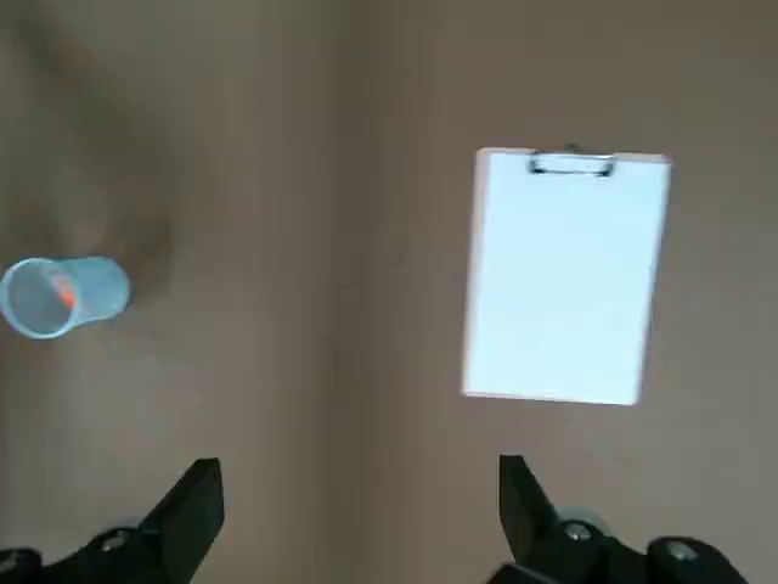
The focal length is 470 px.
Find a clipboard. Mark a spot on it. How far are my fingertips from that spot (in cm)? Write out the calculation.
Where the fingertips would meet: pixel (364, 459), depth ≈ 15.6 cm
Clipboard: pixel (568, 222), depth ≈ 56.8 cm
Ahead = object depth − fingertip depth = 56.8 − 15.6 = 41.2 cm
Right of the fingertips ≈ 22.4 cm
Down from the fingertips ≈ -14.2 cm
Distance = √(ahead² + right² + down²) = √(41.2² + 22.4² + (-14.2)²) = 49.0 cm
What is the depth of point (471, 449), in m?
0.614
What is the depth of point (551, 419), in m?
0.603
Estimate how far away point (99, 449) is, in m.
0.644
